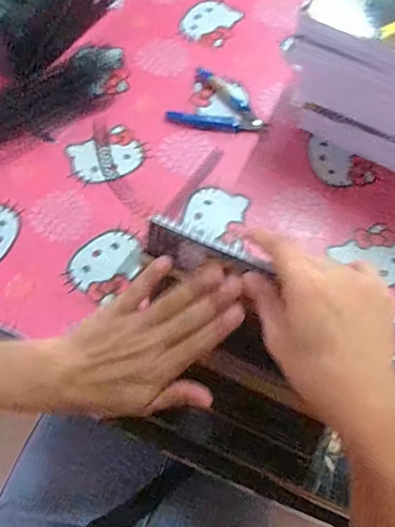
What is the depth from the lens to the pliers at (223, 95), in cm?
58.4
